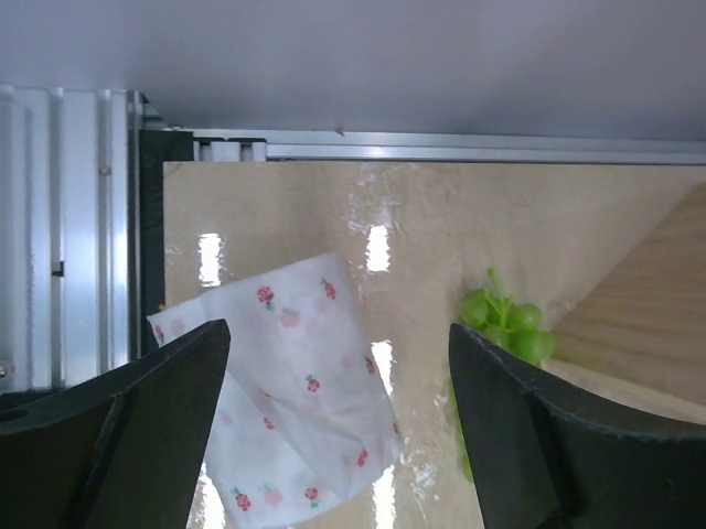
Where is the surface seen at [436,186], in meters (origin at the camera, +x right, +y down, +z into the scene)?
(0.056, -0.060, 0.318)

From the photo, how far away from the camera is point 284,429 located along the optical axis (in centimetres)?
19.7

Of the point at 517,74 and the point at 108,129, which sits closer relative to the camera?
the point at 517,74

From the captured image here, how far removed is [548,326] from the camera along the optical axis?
1.068 ft

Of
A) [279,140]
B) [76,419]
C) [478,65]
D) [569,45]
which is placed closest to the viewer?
[76,419]

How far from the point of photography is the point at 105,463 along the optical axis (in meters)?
0.076

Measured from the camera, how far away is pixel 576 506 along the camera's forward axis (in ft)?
0.214

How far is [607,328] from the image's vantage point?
0.928 feet

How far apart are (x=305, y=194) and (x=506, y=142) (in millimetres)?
169

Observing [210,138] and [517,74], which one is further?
[210,138]

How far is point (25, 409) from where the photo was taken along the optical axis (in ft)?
0.260

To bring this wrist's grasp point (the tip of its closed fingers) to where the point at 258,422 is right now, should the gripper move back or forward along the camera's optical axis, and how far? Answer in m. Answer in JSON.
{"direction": "forward", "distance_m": 0.048}

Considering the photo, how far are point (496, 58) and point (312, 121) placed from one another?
0.140 meters

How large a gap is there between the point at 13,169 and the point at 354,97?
22.7 cm

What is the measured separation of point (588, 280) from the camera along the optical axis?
33.1cm

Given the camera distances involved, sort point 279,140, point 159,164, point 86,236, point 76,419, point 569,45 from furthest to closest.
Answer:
point 279,140
point 159,164
point 86,236
point 569,45
point 76,419

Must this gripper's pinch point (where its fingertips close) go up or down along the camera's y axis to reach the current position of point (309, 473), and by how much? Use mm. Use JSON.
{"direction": "down", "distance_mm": 70}

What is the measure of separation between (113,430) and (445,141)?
311mm

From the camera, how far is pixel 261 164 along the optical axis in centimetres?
30.3

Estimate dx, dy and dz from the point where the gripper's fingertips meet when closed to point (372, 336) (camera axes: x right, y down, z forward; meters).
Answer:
(0.017, 0.025, 0.160)

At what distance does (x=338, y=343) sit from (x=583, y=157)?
0.272 meters

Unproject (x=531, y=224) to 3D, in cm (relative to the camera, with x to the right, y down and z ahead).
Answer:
(13.1, -3.3, 32.7)

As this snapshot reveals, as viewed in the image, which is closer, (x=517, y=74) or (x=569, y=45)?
(x=569, y=45)

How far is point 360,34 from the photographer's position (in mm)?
219

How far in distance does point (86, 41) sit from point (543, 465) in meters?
0.276

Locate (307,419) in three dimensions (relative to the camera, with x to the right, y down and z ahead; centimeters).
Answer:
(-2.5, 7.0, 19.9)

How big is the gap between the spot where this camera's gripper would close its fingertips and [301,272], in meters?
0.069
